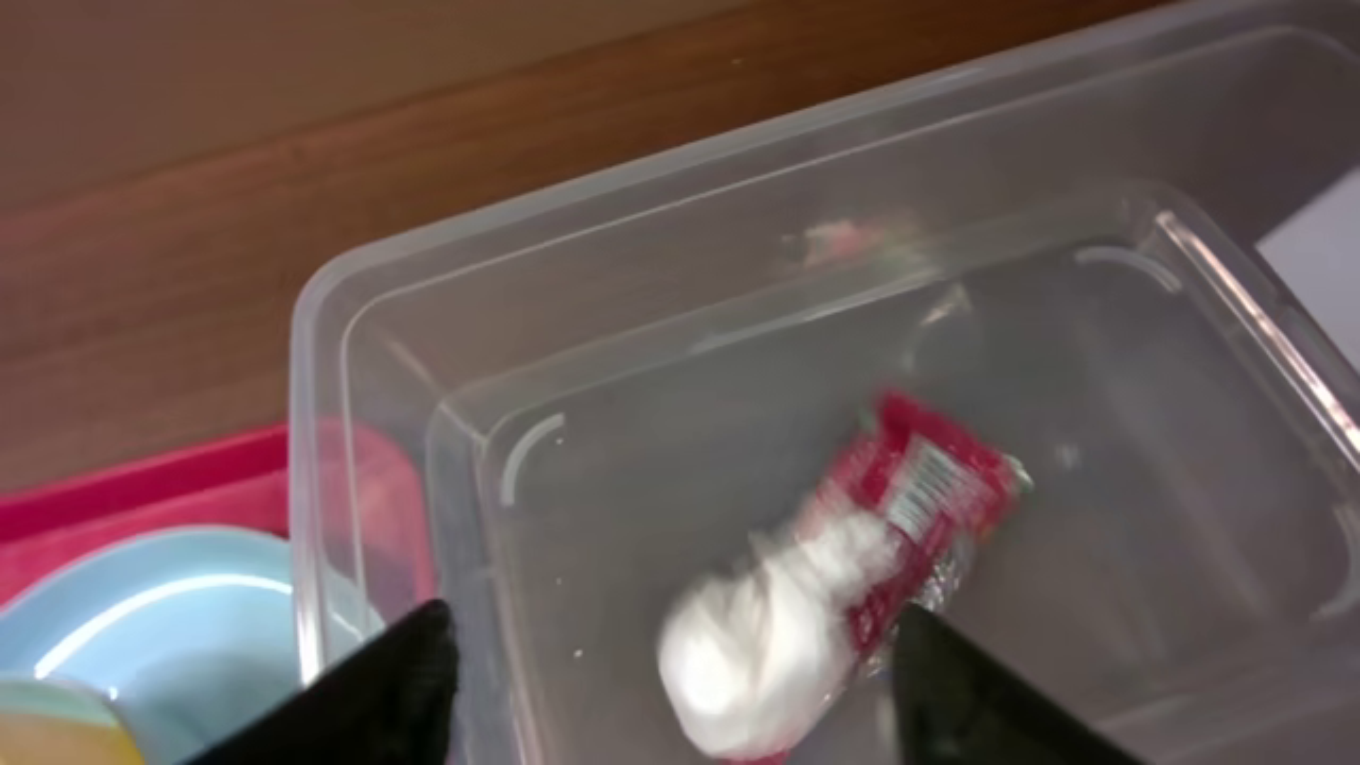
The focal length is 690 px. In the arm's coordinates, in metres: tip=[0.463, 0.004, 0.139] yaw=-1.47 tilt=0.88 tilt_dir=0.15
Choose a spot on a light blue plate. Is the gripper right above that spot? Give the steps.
Light blue plate: at (158, 623)
Spot straight below the gripper: (698, 673)
Offset right in the image ~ -0.192 m
Offset up in the image ~ 0.016 m
Image right, in the arm's axes = (cos(yaw), sin(yaw)) = (cos(-1.47), sin(-1.47)) = (0.101, -0.995)
Image up, in the arm's axes = (-sin(yaw), cos(yaw)) = (0.995, 0.101)
Move = offset right * image right + offset up * image up = -0.192 * (0.101, -0.995) + 0.016 * (0.995, 0.101) = (-0.003, 0.193) m
Target = tip + move = (0.463, 0.004) + (-0.003, 0.193) = (0.460, 0.197) m
Distance to move = sqrt((-0.003)**2 + 0.193**2) = 0.193 m
Lined up (within 0.02 m)? 0.193 >= 0.02, so no
